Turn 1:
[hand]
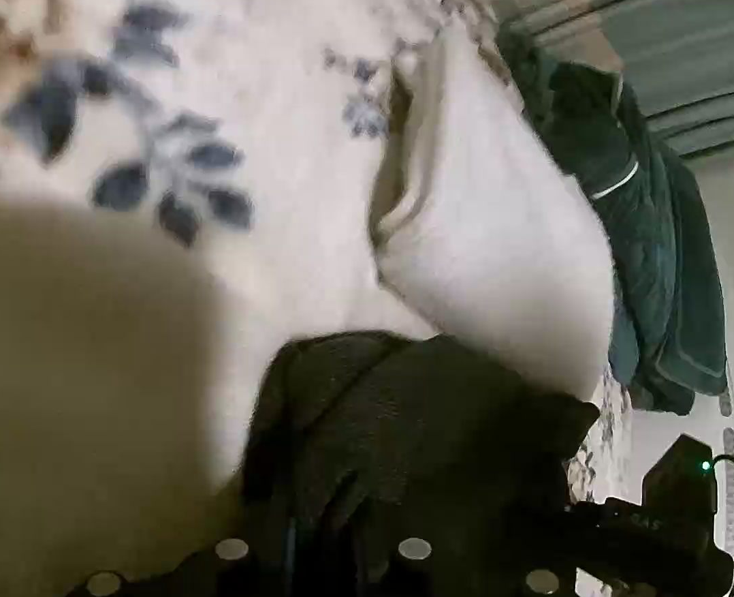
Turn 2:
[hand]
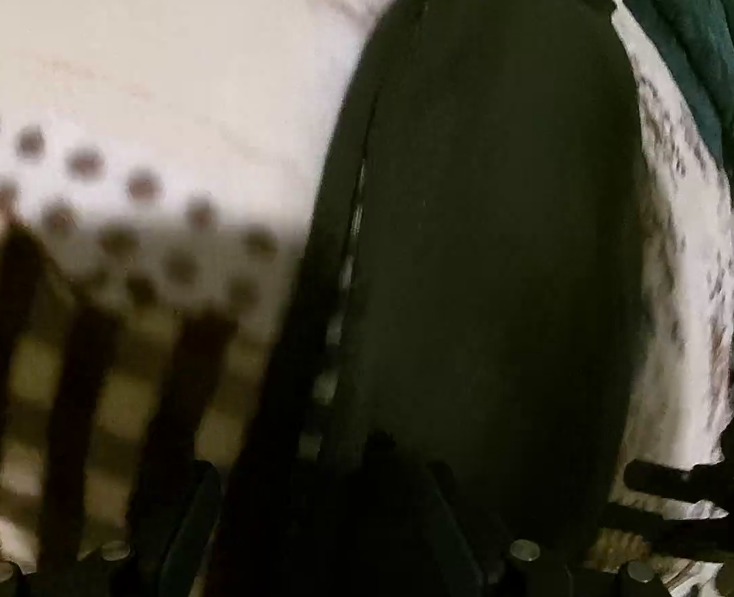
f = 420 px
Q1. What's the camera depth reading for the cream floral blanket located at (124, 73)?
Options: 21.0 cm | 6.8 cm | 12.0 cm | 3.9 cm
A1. 12.0 cm

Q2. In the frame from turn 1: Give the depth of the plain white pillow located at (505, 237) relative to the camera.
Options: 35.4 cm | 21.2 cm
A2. 21.2 cm

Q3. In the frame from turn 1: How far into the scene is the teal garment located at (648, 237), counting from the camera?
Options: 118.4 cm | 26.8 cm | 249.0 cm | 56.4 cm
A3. 56.4 cm

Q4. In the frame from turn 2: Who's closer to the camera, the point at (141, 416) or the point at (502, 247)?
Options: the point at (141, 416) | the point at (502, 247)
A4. the point at (141, 416)

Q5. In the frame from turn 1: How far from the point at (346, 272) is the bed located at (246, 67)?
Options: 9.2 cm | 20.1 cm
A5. 9.2 cm

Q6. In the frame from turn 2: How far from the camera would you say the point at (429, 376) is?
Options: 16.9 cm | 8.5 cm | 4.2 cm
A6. 16.9 cm

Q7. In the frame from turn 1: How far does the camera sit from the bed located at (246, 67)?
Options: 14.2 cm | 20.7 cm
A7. 14.2 cm

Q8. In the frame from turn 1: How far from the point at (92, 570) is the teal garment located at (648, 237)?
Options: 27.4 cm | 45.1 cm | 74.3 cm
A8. 74.3 cm

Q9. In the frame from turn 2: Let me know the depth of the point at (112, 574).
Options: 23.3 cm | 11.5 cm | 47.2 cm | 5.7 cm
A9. 5.7 cm

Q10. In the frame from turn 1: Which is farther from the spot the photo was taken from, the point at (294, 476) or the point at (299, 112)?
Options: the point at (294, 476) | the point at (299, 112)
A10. the point at (299, 112)

